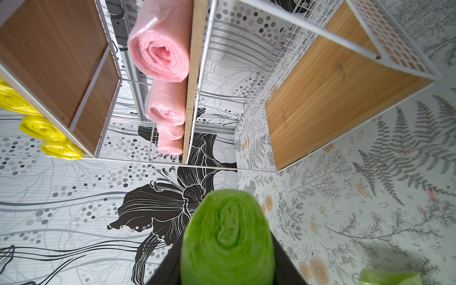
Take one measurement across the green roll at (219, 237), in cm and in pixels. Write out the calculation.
Physical span: about 4.0 cm
Edge pixels: (183, 237), (271, 237)
Span in the image = 271 - 183 = 88 px
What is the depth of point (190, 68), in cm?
14.8
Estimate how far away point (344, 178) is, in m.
0.26
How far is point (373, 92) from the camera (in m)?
0.22
